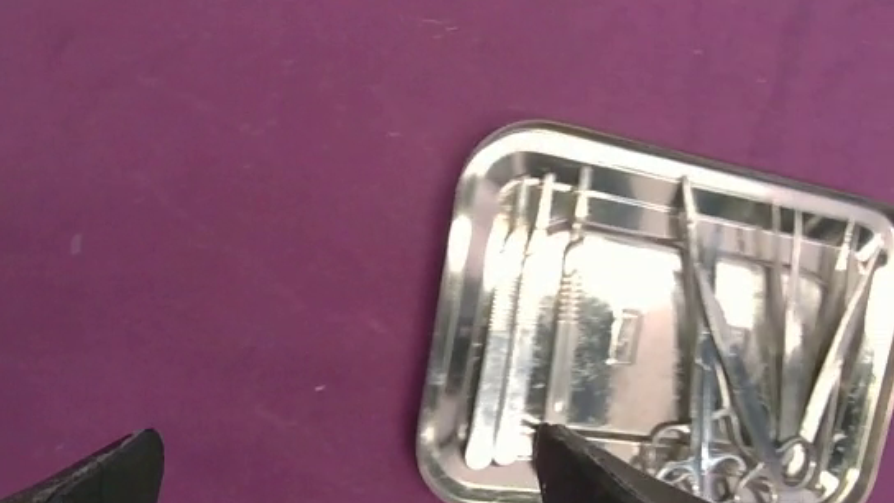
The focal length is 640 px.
How far is the cloth near (222, 125) beyond where the jaws currently end, along the gripper axis in millimetres? 134mm
right of the claw: the cloth near (222, 125)? True or false? false
